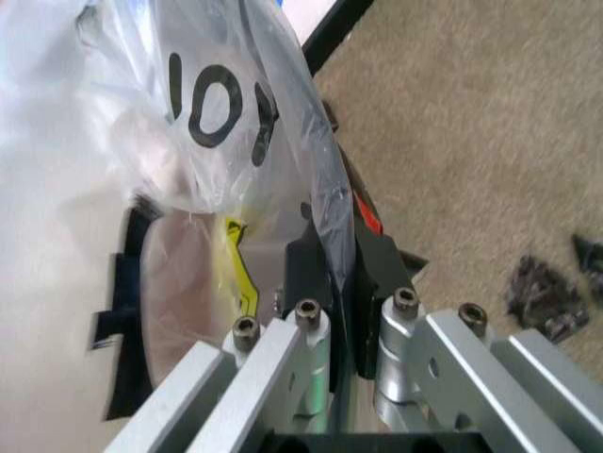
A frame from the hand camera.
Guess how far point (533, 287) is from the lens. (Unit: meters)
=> 0.317
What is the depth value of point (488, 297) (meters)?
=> 0.339
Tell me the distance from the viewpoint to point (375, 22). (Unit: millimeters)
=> 464
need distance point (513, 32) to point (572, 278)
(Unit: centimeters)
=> 22.4
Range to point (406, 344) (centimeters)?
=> 8.7
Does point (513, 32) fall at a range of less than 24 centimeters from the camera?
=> no
